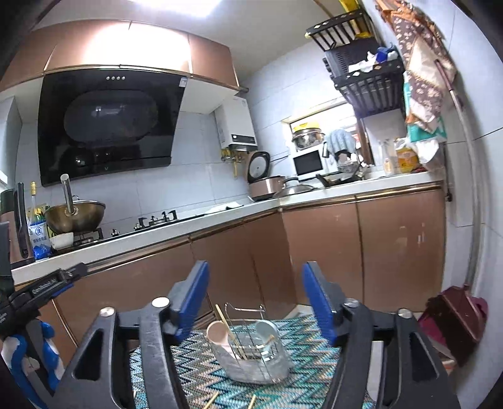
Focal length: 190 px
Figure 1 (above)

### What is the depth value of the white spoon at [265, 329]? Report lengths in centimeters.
30.2cm

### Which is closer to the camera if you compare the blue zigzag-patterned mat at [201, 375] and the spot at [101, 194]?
the blue zigzag-patterned mat at [201, 375]

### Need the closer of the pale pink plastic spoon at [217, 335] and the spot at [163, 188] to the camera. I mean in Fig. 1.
the pale pink plastic spoon at [217, 335]

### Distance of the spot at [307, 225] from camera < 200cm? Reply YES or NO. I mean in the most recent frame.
YES

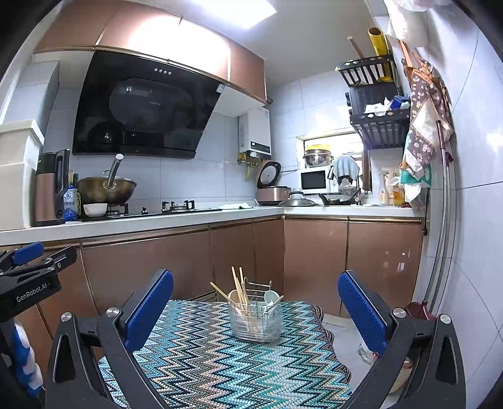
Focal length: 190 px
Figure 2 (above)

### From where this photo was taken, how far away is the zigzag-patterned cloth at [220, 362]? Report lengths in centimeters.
36.8cm

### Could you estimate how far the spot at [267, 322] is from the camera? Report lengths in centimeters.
44.3cm

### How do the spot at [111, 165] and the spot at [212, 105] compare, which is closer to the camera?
the spot at [111, 165]

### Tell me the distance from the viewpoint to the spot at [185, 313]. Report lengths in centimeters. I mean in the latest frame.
58.7cm

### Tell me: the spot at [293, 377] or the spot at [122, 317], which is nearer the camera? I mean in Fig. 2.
the spot at [122, 317]

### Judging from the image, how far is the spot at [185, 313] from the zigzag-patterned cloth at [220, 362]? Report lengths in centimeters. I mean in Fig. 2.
27.1cm

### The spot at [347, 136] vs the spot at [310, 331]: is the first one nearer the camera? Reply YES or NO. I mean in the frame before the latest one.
NO

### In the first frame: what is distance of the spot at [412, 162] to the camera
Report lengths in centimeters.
89.9cm

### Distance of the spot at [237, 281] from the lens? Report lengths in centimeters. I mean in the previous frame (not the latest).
83.5cm

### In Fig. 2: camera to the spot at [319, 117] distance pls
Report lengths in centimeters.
162.6cm

